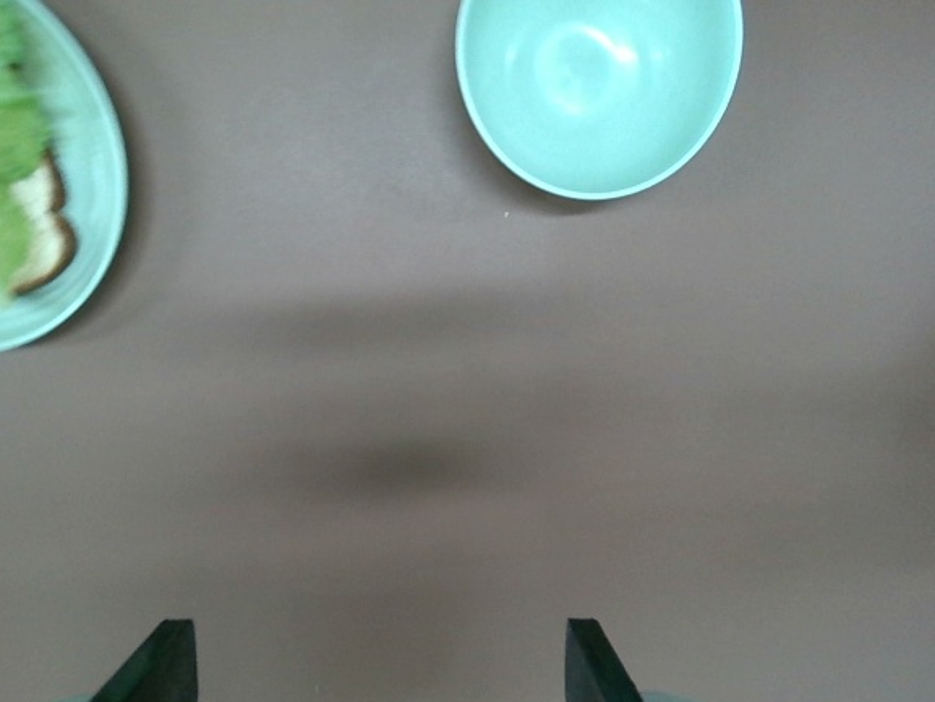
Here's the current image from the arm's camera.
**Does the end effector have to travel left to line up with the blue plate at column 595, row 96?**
No.

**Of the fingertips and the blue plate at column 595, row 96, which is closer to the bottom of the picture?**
The fingertips.

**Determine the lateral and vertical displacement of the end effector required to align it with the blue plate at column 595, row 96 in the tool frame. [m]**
0.10 metres right / 0.21 metres up.

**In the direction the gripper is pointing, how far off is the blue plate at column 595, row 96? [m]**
0.19 metres.

